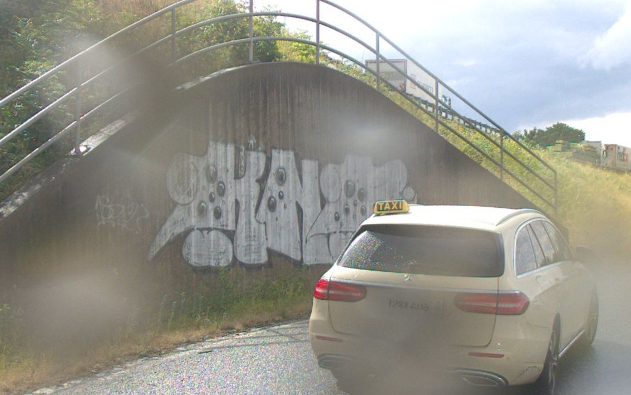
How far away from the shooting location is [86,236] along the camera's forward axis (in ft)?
36.9

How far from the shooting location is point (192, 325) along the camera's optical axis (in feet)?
34.1

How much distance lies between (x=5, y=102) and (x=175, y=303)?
331cm

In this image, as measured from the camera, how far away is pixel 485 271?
247 inches

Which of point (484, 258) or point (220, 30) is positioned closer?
point (484, 258)

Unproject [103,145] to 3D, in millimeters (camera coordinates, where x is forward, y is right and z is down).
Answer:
(11706, -2759, -647)

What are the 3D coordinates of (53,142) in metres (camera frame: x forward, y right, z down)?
(11.10, -3.22, -0.64)

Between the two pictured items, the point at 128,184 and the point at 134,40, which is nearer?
the point at 128,184

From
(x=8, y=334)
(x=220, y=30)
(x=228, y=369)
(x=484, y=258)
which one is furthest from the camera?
(x=220, y=30)

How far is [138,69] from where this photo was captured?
1417cm

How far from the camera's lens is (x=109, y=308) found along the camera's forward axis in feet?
34.2

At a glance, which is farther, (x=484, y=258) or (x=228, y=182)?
(x=228, y=182)

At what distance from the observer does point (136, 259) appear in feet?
39.5

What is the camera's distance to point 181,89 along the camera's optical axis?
13372mm

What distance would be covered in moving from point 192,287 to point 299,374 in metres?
4.80

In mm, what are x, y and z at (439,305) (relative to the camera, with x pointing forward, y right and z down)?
(6309, 873, 719)

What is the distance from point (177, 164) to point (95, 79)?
7.92 feet

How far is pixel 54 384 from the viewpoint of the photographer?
739 centimetres

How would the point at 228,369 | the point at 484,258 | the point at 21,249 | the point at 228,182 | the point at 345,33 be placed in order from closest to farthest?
1. the point at 484,258
2. the point at 228,369
3. the point at 21,249
4. the point at 228,182
5. the point at 345,33

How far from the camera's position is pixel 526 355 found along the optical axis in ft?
20.1

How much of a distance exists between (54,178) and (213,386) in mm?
4598

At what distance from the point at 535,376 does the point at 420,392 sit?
1.14 meters

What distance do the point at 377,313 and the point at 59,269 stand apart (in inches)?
220
